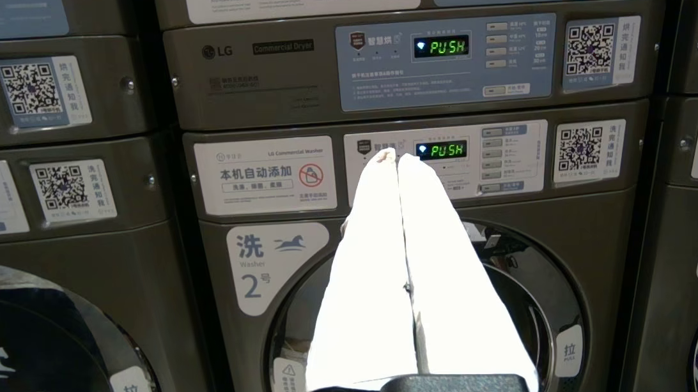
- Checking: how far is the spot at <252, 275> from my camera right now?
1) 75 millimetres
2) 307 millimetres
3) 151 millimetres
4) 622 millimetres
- 4
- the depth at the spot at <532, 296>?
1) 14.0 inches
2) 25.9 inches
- 2
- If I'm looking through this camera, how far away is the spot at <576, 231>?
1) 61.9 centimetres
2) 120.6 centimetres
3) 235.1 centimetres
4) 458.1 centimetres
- 1
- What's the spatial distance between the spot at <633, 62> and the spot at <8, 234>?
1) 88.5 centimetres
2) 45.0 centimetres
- 1
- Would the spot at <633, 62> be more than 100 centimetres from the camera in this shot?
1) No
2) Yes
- 1
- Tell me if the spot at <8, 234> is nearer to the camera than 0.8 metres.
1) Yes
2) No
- 1
